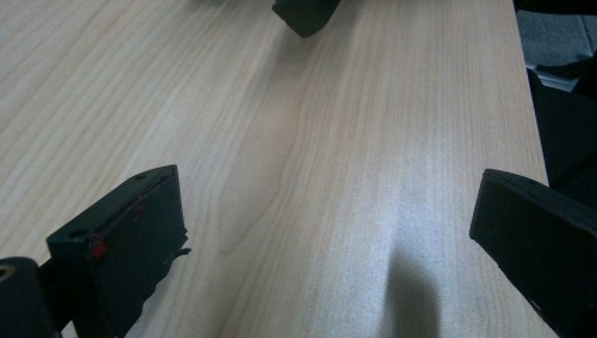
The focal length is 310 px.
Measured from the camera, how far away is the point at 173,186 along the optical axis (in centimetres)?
8.1

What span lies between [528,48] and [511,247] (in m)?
1.39

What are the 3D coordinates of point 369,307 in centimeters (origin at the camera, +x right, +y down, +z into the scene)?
(2.4, 4.8, 10.5)

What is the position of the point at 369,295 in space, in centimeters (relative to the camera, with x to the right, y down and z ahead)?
(2.5, 4.4, 10.7)

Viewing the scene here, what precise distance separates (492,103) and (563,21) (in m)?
1.52

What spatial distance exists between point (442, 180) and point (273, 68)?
0.10 metres

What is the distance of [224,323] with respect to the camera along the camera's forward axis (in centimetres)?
10.1

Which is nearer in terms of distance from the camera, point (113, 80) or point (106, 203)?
point (106, 203)

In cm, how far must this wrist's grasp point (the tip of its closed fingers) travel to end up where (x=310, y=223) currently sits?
1.6

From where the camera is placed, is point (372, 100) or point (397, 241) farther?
point (372, 100)

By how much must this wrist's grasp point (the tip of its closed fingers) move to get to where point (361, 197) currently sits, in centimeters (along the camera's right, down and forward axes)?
(1.6, 0.4, 1.3)

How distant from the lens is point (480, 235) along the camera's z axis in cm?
8.9

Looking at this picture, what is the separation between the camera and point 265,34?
0.18 metres

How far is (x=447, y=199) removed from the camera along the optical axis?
12.8 cm

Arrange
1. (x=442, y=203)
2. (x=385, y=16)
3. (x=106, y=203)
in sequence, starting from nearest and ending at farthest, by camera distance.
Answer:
(x=106, y=203), (x=442, y=203), (x=385, y=16)

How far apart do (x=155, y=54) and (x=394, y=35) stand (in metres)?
0.14

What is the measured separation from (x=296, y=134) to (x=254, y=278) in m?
0.07

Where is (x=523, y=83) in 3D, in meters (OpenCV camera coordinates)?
(0.123, -0.047, 0.166)

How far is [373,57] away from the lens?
6.83 inches

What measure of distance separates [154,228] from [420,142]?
11.8cm

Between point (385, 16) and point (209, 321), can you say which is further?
point (385, 16)

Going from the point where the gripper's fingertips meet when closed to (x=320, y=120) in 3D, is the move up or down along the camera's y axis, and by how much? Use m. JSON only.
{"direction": "up", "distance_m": 0.031}

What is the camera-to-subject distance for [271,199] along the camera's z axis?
0.411 ft

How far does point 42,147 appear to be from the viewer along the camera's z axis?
5.28 inches

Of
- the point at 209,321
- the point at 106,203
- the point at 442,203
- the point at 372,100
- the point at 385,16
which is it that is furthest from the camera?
the point at 385,16

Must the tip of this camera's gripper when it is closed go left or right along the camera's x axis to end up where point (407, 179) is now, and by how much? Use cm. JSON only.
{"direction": "right", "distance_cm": 3.8}

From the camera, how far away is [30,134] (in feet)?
0.45
